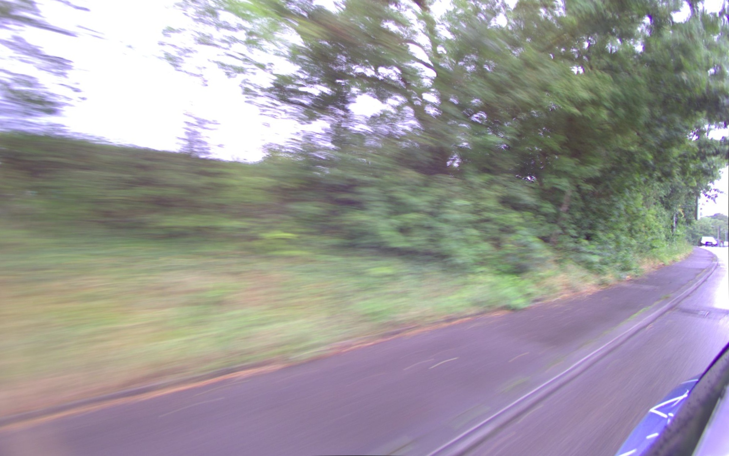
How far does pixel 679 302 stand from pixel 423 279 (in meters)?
5.81

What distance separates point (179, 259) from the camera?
14.4 ft

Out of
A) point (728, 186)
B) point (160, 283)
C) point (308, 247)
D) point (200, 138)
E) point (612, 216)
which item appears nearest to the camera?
point (160, 283)

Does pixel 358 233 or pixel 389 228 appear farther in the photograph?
pixel 389 228

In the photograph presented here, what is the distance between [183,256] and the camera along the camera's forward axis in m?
4.45

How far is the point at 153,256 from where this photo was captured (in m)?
4.24

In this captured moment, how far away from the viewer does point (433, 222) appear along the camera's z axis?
261 inches

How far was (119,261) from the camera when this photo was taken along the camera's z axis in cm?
403

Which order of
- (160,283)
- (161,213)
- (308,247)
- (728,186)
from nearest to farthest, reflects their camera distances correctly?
(160,283)
(161,213)
(308,247)
(728,186)

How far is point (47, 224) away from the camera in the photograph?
13.0ft

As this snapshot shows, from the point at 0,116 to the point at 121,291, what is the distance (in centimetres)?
234

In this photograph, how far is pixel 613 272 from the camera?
9918 millimetres

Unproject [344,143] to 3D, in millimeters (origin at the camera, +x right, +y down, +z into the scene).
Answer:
(-251, -1254, 6114)

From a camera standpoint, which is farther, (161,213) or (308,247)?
(308,247)

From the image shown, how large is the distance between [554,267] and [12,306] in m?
8.48

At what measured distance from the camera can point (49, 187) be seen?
4.02 metres

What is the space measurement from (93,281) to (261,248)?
6.23 ft

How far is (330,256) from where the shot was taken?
18.3ft

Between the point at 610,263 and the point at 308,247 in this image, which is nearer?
the point at 308,247

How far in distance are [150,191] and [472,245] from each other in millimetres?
5371

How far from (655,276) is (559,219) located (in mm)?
3199

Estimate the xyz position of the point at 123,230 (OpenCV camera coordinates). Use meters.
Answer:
(-2.75, 0.08, 4.39)

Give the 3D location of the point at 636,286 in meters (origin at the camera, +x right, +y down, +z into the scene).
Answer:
(6.65, 1.44, 9.06)
